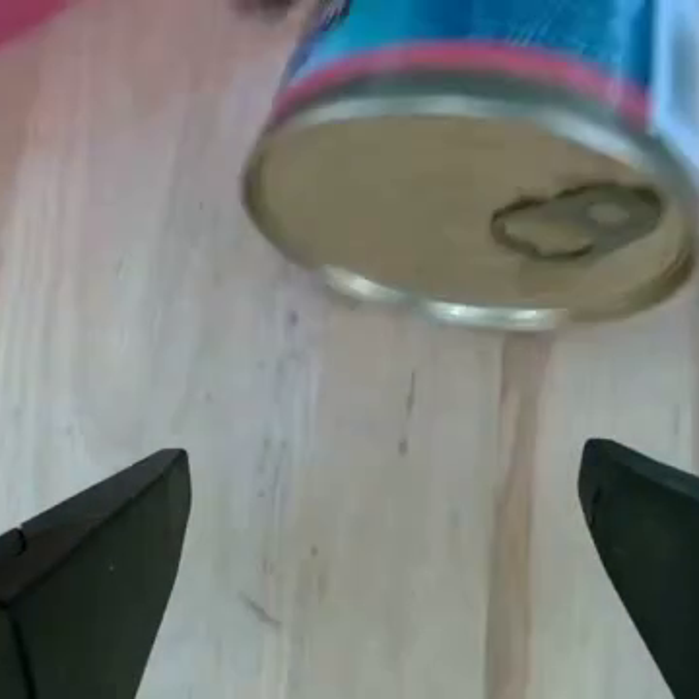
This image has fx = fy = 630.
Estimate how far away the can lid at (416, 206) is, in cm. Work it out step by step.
Physical size ≈ 7.8 cm
Edges: (244, 194), (694, 227)
Size in the image = √((694 − 244)² + (227 − 194)²) = 451 px
Depth = focal length × physical size / size in the image = 630 × 7.8 / 451 = 10.9 cm
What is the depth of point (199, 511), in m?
0.159
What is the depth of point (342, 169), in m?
0.107
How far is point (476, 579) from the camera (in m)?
0.150
